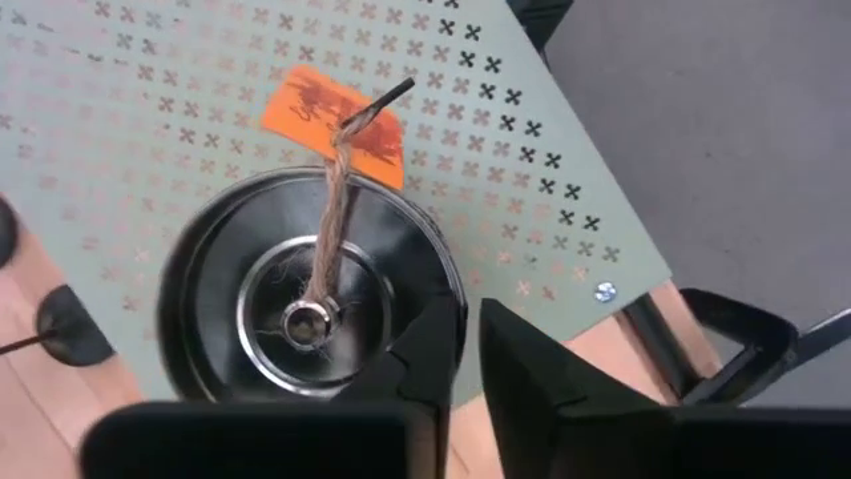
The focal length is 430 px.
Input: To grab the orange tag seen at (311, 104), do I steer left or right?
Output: left
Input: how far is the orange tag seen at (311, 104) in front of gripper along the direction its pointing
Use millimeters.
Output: 96 mm
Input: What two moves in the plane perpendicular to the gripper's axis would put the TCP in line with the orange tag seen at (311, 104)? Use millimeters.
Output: left 59 mm, up 46 mm
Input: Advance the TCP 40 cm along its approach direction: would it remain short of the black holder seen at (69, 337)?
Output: no
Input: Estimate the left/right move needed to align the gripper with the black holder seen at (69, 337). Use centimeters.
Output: left 29.1 cm
